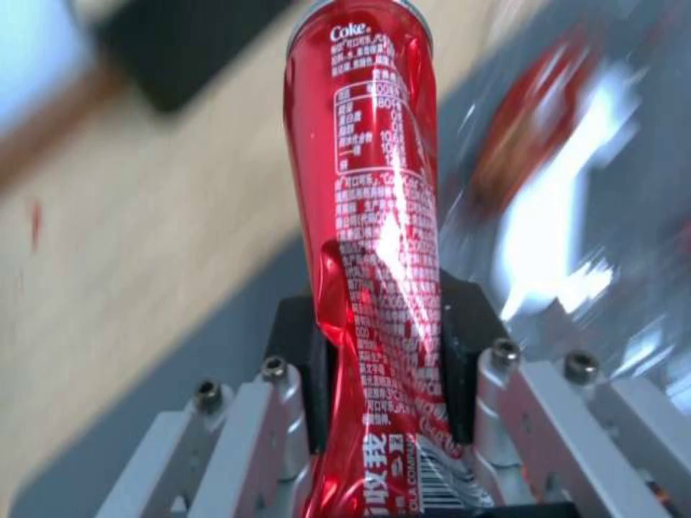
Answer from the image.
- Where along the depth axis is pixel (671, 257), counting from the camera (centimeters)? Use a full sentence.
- The estimated depth of pixel (671, 257) from the camera is 17.7 centimeters.
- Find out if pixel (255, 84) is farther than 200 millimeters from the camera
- yep
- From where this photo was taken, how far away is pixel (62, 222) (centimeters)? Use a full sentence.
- The camera sees pixel (62, 222) at a depth of 28.9 centimeters.
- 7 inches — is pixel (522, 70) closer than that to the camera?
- nope
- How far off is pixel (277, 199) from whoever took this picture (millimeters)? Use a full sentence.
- Pixel (277, 199) has a depth from the camera of 253 millimeters.
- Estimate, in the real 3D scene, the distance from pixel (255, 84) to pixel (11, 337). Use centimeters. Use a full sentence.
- Measured in 3D, the distance from pixel (255, 84) to pixel (11, 337) is 23.7 centimeters.
